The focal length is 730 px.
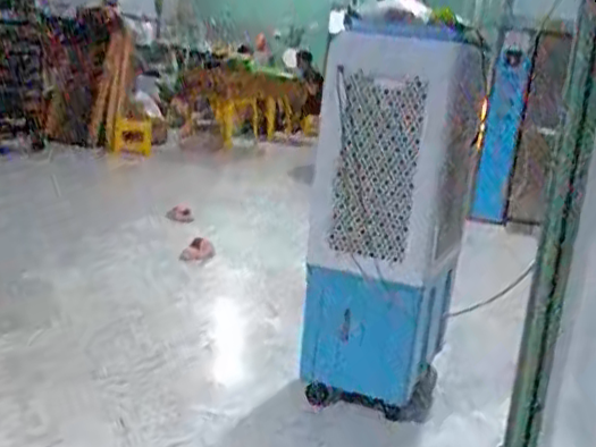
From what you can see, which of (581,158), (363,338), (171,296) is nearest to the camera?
(581,158)

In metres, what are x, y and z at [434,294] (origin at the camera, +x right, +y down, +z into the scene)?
(0.359, 0.187, 1.902)

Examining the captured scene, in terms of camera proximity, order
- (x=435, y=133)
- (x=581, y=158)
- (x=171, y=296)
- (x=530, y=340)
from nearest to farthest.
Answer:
(x=581, y=158) < (x=530, y=340) < (x=435, y=133) < (x=171, y=296)

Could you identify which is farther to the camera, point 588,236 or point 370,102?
point 370,102

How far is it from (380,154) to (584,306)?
2.442ft

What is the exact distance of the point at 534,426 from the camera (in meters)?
1.13

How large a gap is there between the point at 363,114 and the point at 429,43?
224 mm

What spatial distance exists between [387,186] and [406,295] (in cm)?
32.0

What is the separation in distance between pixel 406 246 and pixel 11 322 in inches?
45.39

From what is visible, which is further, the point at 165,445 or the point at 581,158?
the point at 165,445

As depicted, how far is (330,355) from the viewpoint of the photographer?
1.96 meters

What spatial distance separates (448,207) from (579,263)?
82.2 cm

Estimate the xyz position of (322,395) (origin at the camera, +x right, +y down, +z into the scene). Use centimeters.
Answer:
(6.9, 46.9, 198.1)

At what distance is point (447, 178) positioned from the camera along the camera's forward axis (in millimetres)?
1760

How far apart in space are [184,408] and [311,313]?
16.89 inches

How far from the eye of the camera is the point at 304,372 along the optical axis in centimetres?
200.3

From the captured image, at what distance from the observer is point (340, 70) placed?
5.440ft

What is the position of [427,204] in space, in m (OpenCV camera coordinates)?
(0.315, -0.046, 1.757)

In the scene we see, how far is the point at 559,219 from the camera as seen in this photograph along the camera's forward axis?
1051 millimetres

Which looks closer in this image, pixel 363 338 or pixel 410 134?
pixel 410 134

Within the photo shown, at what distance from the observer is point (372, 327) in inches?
75.53

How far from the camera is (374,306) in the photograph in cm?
188.3

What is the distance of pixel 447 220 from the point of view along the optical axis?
1.87 metres
